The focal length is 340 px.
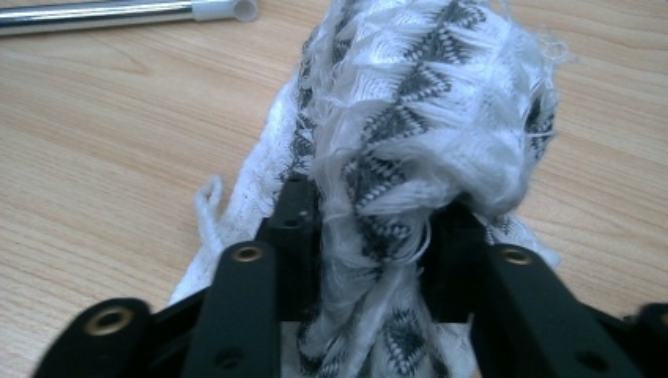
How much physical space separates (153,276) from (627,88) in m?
0.209

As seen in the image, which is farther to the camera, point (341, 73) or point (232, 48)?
point (232, 48)

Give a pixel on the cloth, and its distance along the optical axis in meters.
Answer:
(426,101), 0.068 meters

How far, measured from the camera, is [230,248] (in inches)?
2.67

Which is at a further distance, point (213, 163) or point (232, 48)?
point (232, 48)

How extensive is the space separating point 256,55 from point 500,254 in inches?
4.94

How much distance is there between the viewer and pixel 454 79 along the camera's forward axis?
0.069m

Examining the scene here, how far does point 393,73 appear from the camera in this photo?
7.1cm

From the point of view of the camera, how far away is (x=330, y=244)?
7.7cm

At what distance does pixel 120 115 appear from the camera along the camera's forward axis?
129 millimetres

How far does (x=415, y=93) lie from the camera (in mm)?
69

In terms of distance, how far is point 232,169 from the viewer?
0.122 m

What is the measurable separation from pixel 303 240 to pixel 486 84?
49 mm

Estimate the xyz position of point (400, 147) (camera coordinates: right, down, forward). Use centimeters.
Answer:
(1.3, -0.8, 6.6)

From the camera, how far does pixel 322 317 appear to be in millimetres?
79

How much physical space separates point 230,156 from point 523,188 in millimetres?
94

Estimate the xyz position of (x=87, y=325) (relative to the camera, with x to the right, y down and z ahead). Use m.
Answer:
(-0.036, 0.020, 0.050)
